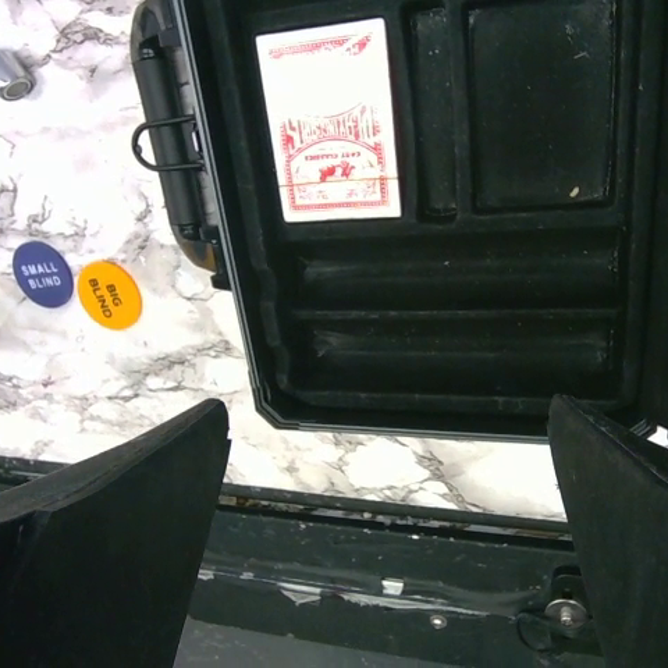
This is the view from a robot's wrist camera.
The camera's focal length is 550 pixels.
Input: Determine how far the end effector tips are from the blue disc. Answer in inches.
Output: 13.7
